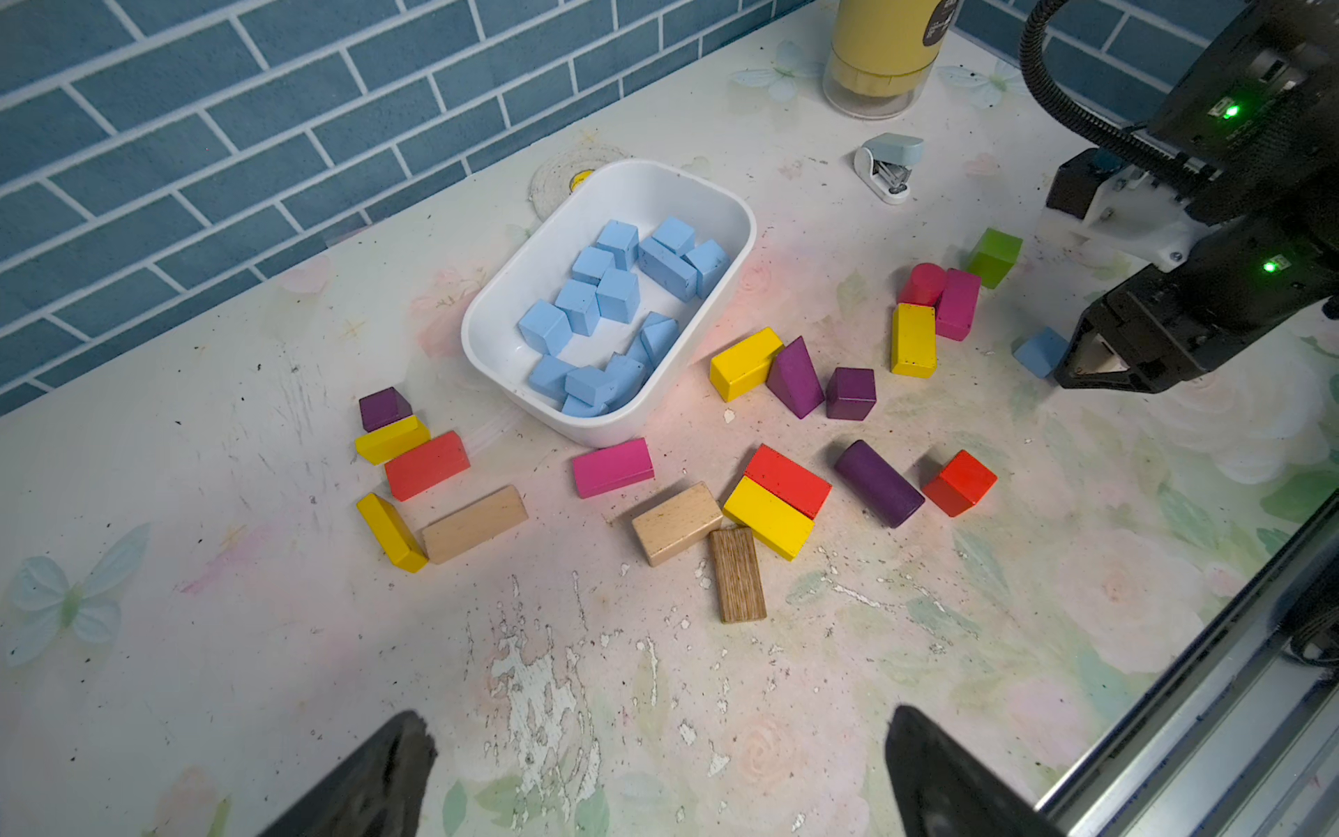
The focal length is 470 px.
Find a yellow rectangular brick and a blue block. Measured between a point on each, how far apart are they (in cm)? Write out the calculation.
Yellow rectangular brick: pixel (741, 367), depth ≈ 37.4 cm
Blue block: pixel (546, 329), depth ≈ 39.5 cm
Gap in the image plane ≈ 16.4 cm
Depth gap = 39.5 - 37.4 = 2.1 cm
Straight-line distance = √(gap in the image plane² + depth gap²) = √(16.4² + 2.1²) = 16.5 cm
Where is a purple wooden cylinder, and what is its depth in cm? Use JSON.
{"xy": [872, 478], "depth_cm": 33.2}
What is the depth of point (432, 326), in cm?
44.6
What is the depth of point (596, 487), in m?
0.356
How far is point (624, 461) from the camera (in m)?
0.362
